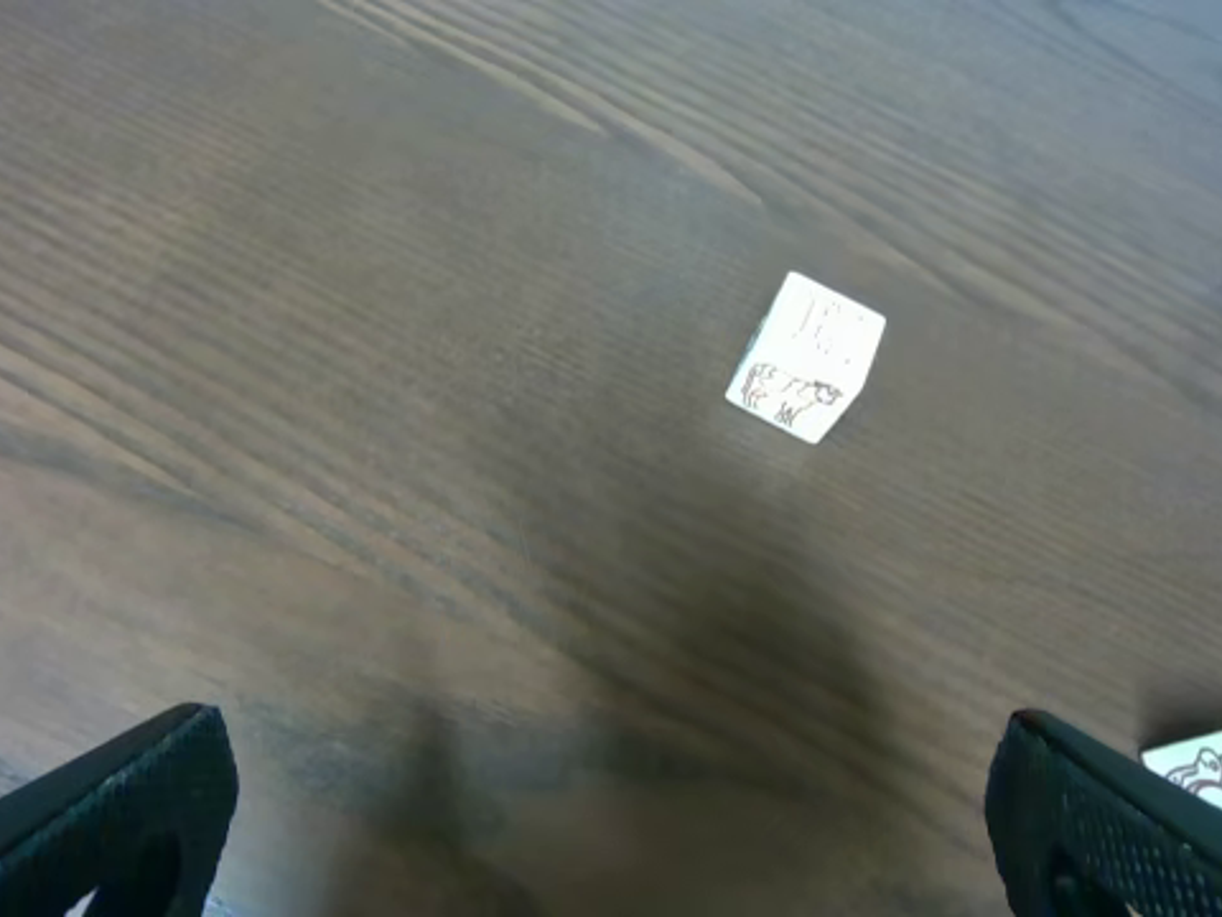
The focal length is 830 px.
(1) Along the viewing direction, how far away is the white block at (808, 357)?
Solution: 22 cm
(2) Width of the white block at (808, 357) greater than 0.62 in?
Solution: Yes
